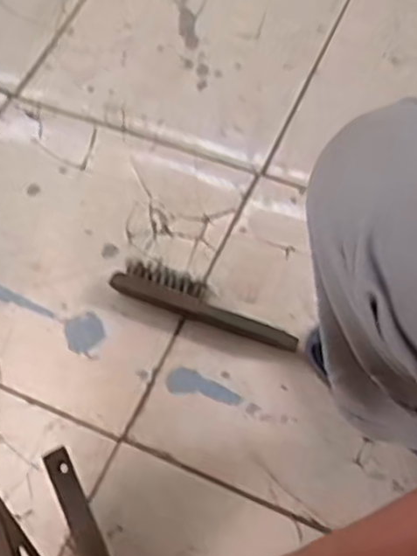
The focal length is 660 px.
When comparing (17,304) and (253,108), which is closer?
(17,304)

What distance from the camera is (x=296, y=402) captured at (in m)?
0.759

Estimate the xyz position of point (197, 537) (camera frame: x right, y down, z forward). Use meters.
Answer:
(-0.013, 0.280, 0.704)

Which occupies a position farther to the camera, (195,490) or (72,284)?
(72,284)

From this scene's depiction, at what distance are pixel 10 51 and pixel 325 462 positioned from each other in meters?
0.793

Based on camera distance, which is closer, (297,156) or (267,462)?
(267,462)

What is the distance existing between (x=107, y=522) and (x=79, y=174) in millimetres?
483

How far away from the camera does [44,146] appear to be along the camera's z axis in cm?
98.0

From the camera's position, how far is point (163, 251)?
0.873 metres

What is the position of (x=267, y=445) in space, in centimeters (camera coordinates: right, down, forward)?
(6.5, 18.9, 73.8)

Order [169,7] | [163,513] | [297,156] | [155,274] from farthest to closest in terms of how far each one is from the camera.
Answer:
[169,7]
[297,156]
[155,274]
[163,513]

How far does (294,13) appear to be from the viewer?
106.1cm

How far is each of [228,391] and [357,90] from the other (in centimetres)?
49.0

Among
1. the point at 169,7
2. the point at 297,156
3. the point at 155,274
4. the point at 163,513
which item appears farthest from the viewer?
the point at 169,7

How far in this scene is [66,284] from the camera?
0.860 metres

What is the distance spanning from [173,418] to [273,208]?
12.23 inches

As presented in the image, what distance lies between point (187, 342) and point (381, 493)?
0.915 ft

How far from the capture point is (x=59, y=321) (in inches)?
32.91

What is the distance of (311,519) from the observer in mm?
696

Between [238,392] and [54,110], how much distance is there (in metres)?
0.530

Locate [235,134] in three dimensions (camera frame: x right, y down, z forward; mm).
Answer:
(39, -208, 975)

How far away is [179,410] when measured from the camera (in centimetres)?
76.7

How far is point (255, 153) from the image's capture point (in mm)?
946
